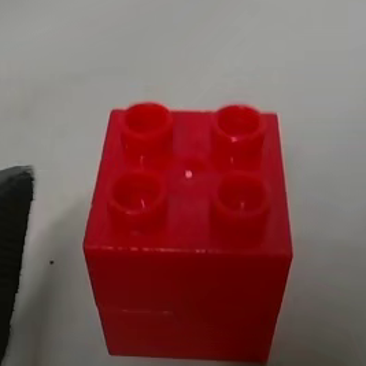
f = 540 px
Side to side, the width of the red cube at (191, 228) is about 3 centimetres.
The length of the red cube at (191, 228) is about 5 centimetres.
